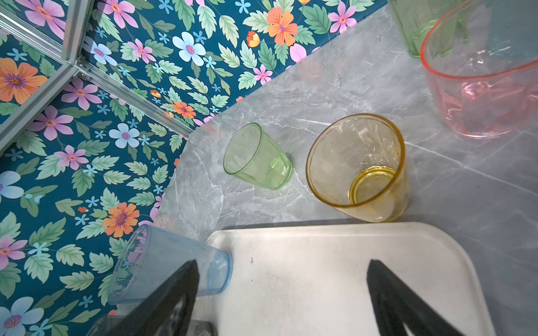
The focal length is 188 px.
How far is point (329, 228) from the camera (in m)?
0.23
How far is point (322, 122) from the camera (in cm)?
32.9
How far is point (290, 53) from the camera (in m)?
0.50
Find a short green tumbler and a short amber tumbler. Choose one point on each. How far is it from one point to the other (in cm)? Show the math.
Short green tumbler: at (255, 157), depth ≈ 25.6 cm
Short amber tumbler: at (357, 165), depth ≈ 22.8 cm
Difference in the image plane ≈ 12.7 cm
Depth difference = 25.6 - 22.8 = 2.8 cm
Straight-line distance = sqrt(difference in the image plane^2 + depth difference^2) = sqrt(12.7^2 + 2.8^2) = 13.0 cm
